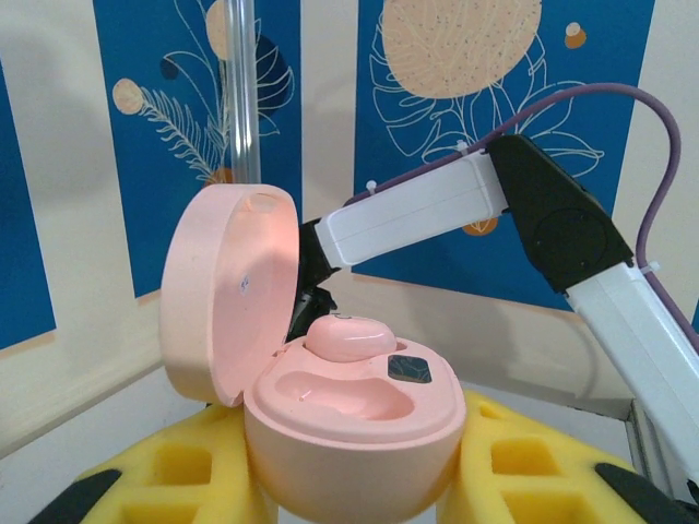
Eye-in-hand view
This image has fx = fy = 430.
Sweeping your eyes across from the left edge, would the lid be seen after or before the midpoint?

before

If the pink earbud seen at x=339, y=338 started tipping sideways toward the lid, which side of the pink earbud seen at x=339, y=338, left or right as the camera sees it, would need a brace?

left

